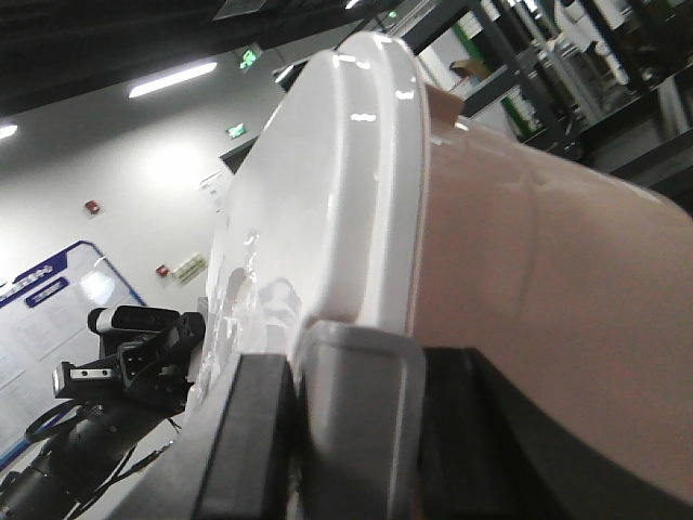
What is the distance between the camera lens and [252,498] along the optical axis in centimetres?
7.1

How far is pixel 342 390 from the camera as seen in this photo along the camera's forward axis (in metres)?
0.091

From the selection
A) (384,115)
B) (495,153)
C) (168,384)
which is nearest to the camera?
(384,115)

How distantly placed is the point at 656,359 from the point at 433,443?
90 millimetres

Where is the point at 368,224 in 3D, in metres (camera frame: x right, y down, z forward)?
(0.005, -0.003, 0.111)

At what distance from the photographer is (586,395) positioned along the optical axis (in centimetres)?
13.2

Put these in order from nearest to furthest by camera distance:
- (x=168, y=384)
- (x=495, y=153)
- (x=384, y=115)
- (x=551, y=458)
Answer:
(x=551, y=458)
(x=384, y=115)
(x=495, y=153)
(x=168, y=384)

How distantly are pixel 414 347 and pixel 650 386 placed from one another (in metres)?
0.080

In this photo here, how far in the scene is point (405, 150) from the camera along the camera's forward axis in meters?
0.112

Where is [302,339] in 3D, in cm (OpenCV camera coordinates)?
(-0.8, 1.9, 10.5)

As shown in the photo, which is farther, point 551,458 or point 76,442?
point 76,442

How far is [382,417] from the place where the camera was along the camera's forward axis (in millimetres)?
89

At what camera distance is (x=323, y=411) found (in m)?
0.092

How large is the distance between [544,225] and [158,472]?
0.106 m

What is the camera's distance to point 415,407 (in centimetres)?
9.0

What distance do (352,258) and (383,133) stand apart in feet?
0.088

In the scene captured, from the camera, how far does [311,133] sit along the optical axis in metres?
0.139

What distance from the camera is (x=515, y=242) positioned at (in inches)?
5.22

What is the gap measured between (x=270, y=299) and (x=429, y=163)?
0.053 meters

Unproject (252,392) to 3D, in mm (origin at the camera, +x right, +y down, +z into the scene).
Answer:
(-16, 26, 92)

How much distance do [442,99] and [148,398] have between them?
404 mm

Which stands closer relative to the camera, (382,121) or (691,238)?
(382,121)
